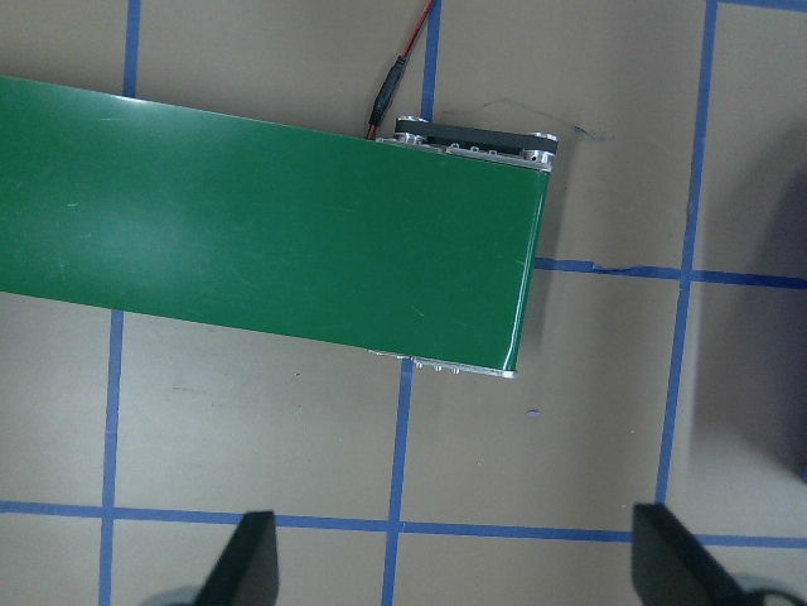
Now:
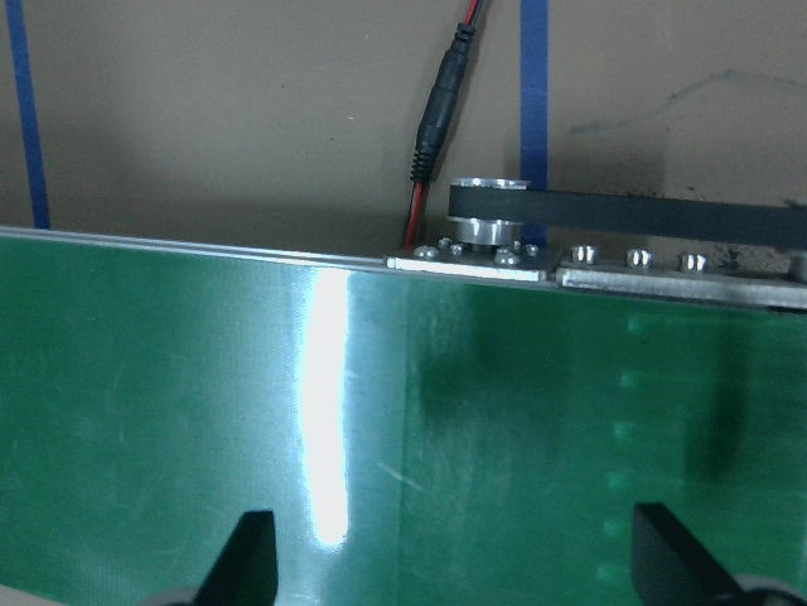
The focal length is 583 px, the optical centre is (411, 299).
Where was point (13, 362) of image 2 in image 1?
[158, 172]
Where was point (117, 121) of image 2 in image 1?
[198, 66]
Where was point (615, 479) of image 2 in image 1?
[461, 231]
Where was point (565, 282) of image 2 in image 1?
[448, 152]
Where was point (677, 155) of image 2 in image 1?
[484, 129]
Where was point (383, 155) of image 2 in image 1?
[354, 109]
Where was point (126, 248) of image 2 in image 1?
[247, 118]
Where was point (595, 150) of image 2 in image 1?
[452, 122]
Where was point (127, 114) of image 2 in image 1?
[206, 63]
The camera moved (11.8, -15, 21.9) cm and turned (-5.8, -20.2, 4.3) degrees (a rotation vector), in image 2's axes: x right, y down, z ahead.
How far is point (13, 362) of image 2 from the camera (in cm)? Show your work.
Same point in image 1: (158, 172)
Lens distortion: small
Without the rotation = (158, 172) rotated by (5.8, 20.2, -4.3) degrees = (364, 133)
Shift in x = 364 - 13 = 351 px
Pixels from centre = 364 - 411 = -47 px
Depth = (focal length * move right - pixels from centre * move ahead) / shift = (583 * 11.8 - (-47) * 21.9) / 351 = (6879.4 - (-1029.3)) / 351 = 7908.7 / 351 = 22.5 cm
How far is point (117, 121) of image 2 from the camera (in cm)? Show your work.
Same point in image 1: (198, 66)
Lens distortion: small
Without the rotation = (198, 66) rotated by (5.8, 20.2, -4.3) degrees = (390, 22)
Shift in x = 390 - 117 = 273 px
Pixels from centre = 390 - 411 = -21 px
Depth = (focal length * move right - pixels from centre * move ahead) / shift = (583 * 11.8 - (-21) * 21.9) / 273 = (6879.4 - (-459.9)) / 273 = 7339.3 / 273 = 26.9 cm
